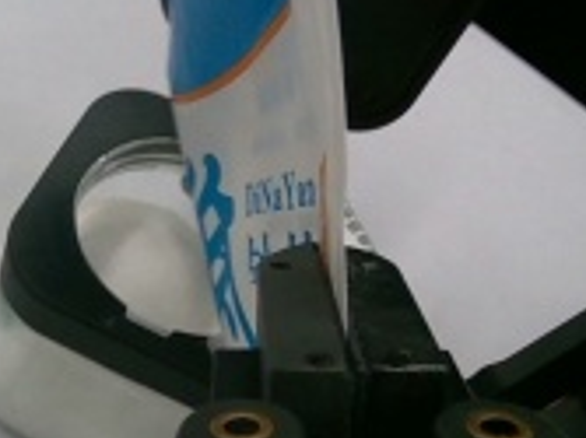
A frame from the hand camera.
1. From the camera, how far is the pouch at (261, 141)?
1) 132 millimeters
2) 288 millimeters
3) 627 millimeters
1
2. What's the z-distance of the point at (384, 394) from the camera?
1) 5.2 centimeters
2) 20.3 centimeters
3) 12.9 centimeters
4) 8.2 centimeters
4
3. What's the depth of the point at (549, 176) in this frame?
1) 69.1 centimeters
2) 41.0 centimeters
2
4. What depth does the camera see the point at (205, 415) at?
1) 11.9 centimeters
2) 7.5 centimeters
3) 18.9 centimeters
2
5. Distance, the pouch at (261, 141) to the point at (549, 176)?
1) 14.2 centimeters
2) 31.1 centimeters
2
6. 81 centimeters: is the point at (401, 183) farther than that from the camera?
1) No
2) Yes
1
